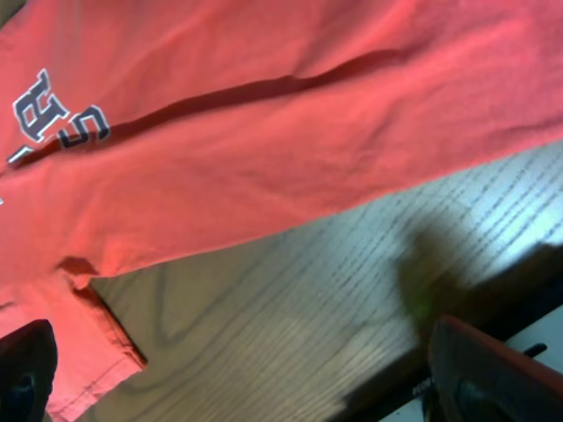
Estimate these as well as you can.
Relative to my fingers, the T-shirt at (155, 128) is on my left.
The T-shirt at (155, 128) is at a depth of twenty-six centimetres.
